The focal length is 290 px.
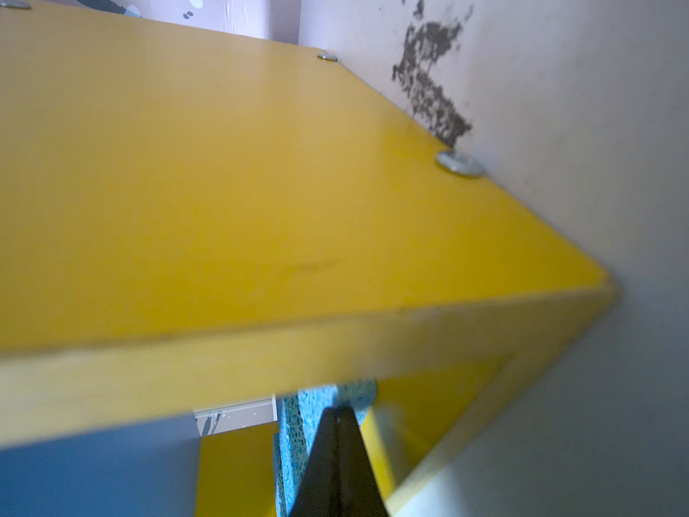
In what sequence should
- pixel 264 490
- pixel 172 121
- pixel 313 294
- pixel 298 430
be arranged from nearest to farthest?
pixel 313 294, pixel 172 121, pixel 298 430, pixel 264 490

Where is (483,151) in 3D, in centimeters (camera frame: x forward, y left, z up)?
(6.4, -3.0, 2.2)

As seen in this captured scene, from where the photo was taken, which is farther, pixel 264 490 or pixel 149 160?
pixel 264 490

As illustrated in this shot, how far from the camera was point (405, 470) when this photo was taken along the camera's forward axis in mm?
82

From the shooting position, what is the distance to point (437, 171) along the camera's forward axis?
2.39 inches

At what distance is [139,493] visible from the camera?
0.712 feet

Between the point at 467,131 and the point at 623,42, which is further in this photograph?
the point at 467,131

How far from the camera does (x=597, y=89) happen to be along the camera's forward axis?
0.043 metres

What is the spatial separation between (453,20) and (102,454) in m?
0.256

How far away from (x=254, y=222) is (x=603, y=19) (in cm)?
5.6

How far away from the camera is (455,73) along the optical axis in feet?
0.232

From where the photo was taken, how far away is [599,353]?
0.046 m

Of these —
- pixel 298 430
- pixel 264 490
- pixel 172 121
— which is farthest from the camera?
pixel 264 490

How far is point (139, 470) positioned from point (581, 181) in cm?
30.7

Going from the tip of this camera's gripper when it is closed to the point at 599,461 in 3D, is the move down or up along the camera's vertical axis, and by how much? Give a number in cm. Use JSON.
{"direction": "up", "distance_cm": 1.9}

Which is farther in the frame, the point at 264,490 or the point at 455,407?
the point at 264,490

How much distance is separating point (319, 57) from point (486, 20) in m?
0.109

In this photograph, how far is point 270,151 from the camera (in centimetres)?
5.4

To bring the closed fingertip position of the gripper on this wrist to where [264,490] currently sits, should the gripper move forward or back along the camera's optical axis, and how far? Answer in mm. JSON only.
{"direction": "forward", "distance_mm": 321}

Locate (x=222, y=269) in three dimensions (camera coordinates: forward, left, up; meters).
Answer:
(0.030, 0.013, -0.001)

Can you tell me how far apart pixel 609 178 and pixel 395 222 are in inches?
1.23

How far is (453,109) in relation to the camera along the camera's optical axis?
7.2 cm

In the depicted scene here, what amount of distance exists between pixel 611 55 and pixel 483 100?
2.3 cm

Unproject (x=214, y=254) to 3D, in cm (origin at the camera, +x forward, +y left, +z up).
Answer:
(3.2, 1.4, 0.0)

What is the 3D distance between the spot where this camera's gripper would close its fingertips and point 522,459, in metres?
0.053

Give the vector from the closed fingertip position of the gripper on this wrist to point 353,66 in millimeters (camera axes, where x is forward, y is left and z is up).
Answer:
(36, -7, 131)

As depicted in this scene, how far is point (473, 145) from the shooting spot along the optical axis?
0.066 m
